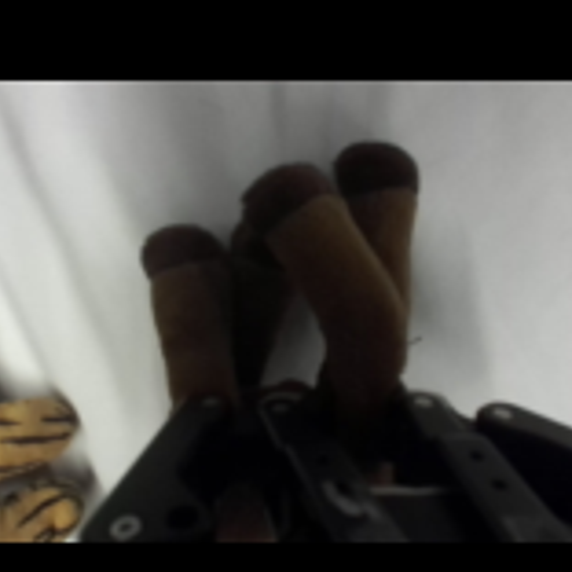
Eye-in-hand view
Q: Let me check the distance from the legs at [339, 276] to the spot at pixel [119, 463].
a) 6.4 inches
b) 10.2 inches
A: a
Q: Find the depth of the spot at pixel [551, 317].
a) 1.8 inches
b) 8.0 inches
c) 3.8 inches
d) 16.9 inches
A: b
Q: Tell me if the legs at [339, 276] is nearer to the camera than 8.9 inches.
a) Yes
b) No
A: a
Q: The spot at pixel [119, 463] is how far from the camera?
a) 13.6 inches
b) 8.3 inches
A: b
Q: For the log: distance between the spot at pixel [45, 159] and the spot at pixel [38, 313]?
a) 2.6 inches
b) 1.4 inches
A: a
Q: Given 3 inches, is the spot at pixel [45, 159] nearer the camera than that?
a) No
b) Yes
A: a
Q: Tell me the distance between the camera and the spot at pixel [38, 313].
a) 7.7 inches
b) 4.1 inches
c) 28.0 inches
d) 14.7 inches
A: a
